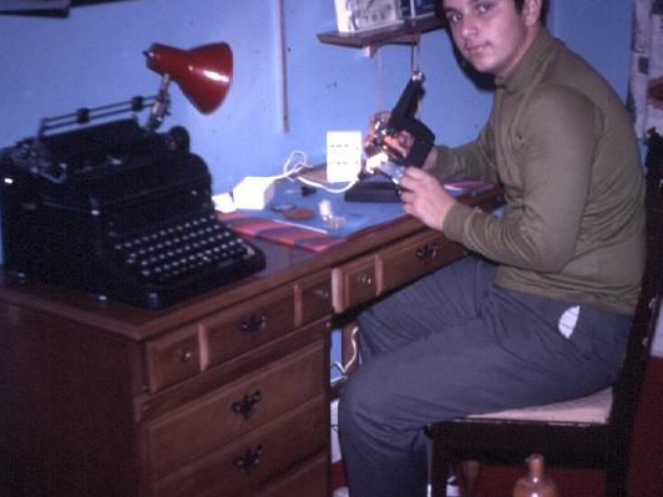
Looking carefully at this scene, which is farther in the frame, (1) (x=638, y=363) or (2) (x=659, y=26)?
(2) (x=659, y=26)

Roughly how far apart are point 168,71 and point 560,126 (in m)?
0.95

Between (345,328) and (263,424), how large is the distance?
1056 mm

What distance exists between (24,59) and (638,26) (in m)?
2.33

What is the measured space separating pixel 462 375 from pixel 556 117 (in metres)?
0.64

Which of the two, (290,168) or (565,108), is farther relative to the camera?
(290,168)

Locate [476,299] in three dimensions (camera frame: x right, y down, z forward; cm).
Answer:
(40, 14, 276)

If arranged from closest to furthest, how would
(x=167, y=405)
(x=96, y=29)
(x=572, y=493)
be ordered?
(x=167, y=405), (x=96, y=29), (x=572, y=493)

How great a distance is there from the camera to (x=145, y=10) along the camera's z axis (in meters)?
2.48

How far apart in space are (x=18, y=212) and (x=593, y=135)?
1.29m

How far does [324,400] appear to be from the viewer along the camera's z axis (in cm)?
237

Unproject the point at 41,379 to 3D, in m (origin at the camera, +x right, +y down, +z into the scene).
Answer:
(-0.60, 0.27, 2.09)

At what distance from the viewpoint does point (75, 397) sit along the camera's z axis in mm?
2025

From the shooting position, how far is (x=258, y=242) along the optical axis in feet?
7.74

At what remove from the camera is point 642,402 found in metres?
3.54

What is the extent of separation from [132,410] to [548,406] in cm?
101

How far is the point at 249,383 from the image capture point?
215cm

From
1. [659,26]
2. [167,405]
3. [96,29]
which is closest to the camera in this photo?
[167,405]

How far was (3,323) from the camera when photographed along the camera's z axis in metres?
2.12

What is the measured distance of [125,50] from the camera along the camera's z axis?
245cm

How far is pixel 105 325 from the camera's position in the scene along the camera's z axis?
189 centimetres

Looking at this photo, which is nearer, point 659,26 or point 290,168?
point 290,168

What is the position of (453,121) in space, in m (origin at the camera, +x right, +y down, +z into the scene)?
(0.45, -0.47, 3.67)
